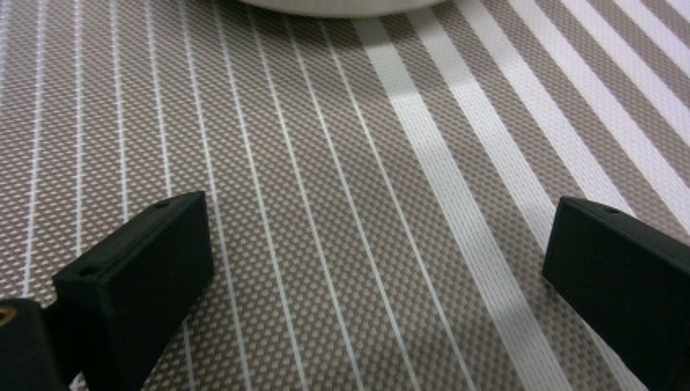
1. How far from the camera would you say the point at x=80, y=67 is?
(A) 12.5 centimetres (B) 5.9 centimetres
A
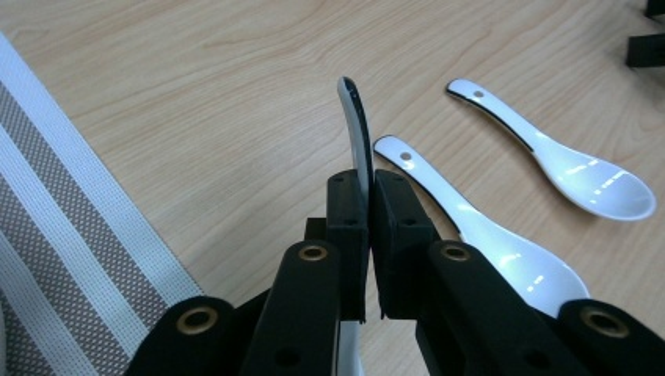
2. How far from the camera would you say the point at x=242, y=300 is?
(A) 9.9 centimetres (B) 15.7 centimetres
B
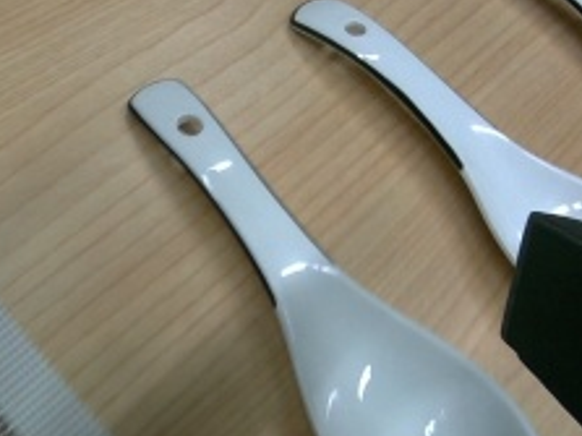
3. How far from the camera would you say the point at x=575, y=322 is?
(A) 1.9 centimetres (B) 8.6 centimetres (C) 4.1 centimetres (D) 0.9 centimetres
B
